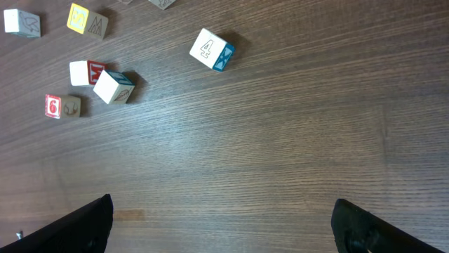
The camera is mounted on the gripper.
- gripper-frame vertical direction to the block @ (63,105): Down.
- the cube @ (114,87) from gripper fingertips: 231 mm.
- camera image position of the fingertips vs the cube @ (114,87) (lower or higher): Lower.
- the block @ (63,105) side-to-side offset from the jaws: 217 mm left.
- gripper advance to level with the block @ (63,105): 216 mm.
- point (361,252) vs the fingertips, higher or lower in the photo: Lower.
